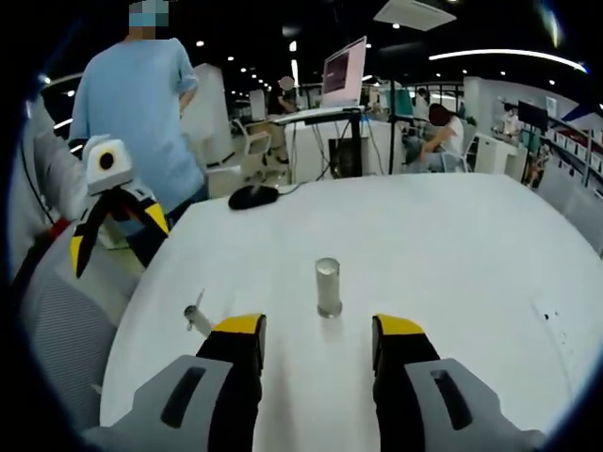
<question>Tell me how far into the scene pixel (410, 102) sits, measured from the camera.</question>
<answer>roughly 1200 millimetres</answer>
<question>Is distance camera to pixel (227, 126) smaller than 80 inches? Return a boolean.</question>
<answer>false</answer>
